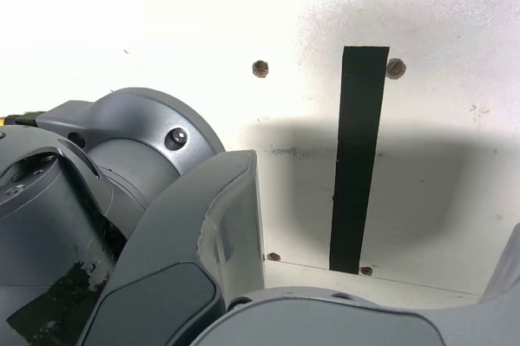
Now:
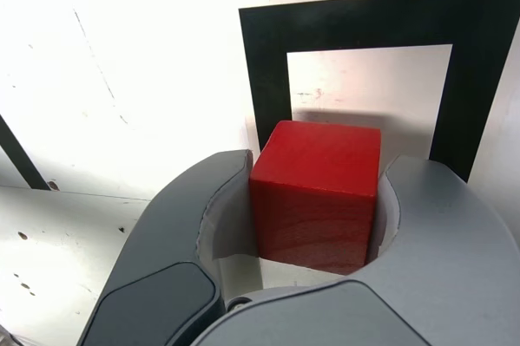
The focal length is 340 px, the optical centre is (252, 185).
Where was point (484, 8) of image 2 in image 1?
out of view
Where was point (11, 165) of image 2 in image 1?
[326, 246]
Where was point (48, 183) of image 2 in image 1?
[361, 268]
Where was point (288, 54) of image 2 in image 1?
out of view
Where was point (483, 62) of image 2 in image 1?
out of view
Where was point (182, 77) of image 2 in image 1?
out of view
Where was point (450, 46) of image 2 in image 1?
out of view
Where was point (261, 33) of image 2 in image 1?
out of view
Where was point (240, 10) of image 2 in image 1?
out of view
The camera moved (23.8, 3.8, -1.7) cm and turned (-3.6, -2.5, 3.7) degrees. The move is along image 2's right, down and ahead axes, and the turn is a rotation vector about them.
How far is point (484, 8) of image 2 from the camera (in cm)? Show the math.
Match in image 1: out of view, so can't triangulate
Depth ≈ 11.3 cm
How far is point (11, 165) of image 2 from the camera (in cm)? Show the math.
Match in image 1: (326, 246)
Lens distortion: small
Corrected for the turn = (326, 246) rotated by (3.6, 2.5, -3.7) degrees = (344, 219)
Parallax in x = 344 − 11 = 333 px
Pixels from centre = 344 − 252 = 92 px
Depth = (focal length × move right − pixels from centre × move ahead) / parallax = (340 × 23.8 − 92 × (-1.7)) / 333 = (8092 − (-156.4)) / 333 = 8248.4 / 333 = 24.8 cm
